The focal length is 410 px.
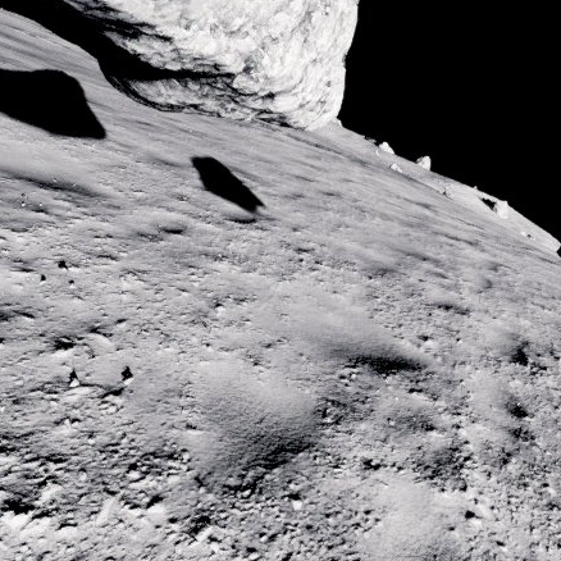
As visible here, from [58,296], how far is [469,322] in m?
4.88

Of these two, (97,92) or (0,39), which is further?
(0,39)

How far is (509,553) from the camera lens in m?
2.48

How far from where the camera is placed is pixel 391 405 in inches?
132

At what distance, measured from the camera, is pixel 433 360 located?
13.9ft

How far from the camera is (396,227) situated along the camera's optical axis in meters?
9.07

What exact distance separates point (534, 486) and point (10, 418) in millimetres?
3500

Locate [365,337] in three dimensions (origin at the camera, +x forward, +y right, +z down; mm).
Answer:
(4192, 883, 574)

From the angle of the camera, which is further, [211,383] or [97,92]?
[97,92]

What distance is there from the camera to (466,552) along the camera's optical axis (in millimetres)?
2401

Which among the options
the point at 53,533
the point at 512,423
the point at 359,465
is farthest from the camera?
the point at 512,423

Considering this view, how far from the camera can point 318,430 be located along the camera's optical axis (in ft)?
9.36

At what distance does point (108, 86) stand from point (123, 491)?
1313cm

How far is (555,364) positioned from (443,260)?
306 cm

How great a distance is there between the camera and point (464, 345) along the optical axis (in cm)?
483

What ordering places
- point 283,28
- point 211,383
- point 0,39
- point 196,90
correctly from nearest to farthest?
point 283,28 < point 196,90 < point 211,383 < point 0,39

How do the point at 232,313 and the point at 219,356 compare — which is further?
the point at 232,313

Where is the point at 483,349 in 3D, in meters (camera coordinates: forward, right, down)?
(4.92, 2.50, 0.83)

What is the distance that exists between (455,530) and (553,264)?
490 inches

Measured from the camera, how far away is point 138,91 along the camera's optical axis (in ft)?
4.36

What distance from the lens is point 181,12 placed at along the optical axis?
2.80 ft

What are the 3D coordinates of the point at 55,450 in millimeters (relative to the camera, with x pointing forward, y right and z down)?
(2178, -1100, 828)

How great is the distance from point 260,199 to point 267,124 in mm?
11676
